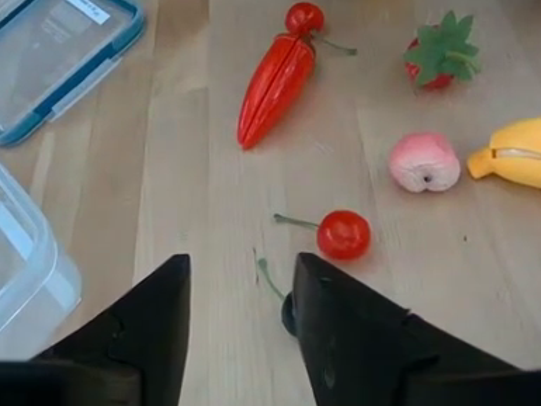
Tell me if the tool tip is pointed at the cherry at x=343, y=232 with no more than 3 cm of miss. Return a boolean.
false

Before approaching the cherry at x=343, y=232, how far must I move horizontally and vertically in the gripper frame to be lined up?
5.6 cm right and 3.5 cm down

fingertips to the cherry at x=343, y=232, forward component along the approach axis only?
about 10.3 cm

